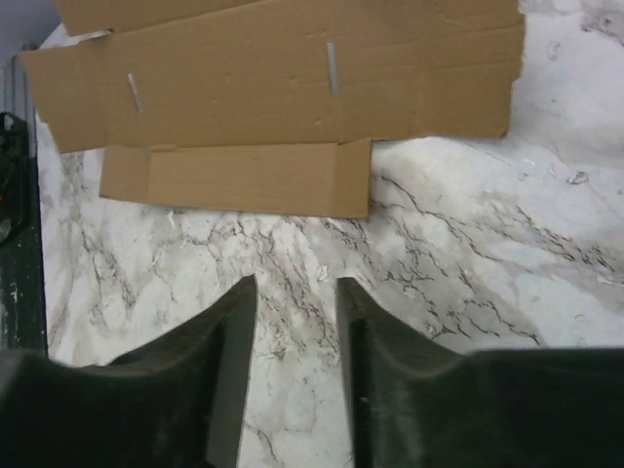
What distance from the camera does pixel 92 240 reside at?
1.224ft

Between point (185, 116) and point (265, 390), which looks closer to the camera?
point (265, 390)

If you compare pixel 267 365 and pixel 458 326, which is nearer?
pixel 458 326

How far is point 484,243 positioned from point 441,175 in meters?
0.047

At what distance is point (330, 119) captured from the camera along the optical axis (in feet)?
0.795

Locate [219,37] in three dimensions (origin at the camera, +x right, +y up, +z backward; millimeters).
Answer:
(-62, 130, -250)

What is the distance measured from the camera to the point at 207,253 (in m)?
0.293

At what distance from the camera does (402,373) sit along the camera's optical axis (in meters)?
0.051

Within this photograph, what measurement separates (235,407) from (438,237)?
148mm

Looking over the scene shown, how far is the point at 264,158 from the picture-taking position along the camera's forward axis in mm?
271

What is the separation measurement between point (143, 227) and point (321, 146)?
0.608 ft

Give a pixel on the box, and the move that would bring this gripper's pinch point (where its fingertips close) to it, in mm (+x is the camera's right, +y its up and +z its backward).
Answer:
(292, 78), offset (-6, 116, -89)

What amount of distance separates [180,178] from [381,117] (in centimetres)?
16.8

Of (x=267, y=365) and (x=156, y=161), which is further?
(x=156, y=161)

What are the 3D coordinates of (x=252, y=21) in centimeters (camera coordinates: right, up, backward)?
(-3.8, 13.2, -23.6)

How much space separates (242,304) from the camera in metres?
0.113

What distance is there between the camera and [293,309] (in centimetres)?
24.2

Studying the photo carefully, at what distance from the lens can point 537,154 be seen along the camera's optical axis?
200 mm
